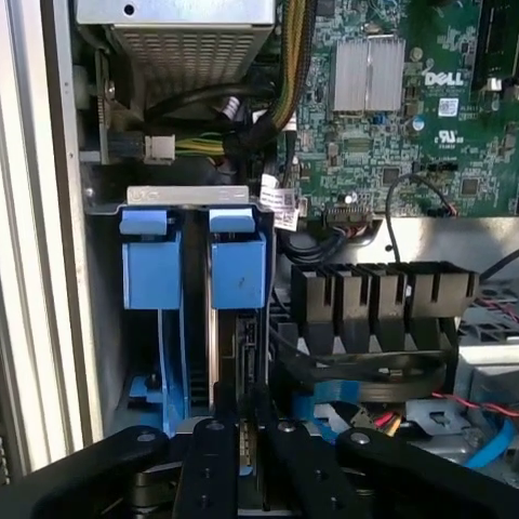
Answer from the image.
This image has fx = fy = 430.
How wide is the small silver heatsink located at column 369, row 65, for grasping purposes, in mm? About 46 mm
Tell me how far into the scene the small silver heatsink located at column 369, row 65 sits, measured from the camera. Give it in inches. About 10.7 in
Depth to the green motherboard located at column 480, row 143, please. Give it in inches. About 11.5 in
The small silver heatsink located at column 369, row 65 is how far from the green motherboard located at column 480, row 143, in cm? About 9.9 cm
